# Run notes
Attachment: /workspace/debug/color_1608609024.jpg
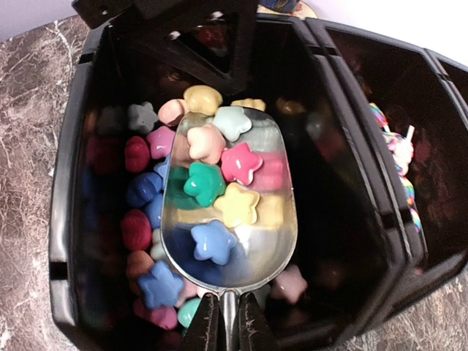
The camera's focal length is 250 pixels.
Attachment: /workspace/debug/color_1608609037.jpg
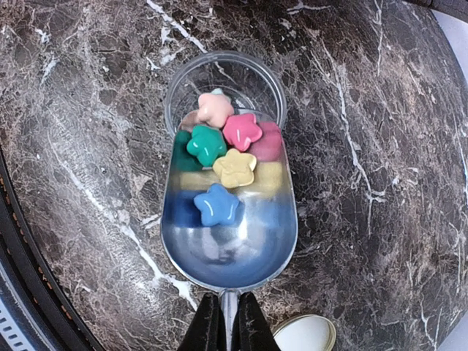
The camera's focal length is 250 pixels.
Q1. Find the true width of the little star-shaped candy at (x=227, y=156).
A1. 0.022 meters

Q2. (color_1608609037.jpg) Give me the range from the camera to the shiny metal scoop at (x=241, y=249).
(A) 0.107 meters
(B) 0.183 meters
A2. A

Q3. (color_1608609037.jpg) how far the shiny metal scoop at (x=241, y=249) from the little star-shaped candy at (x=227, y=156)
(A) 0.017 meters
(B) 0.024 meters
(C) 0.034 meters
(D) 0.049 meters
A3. D

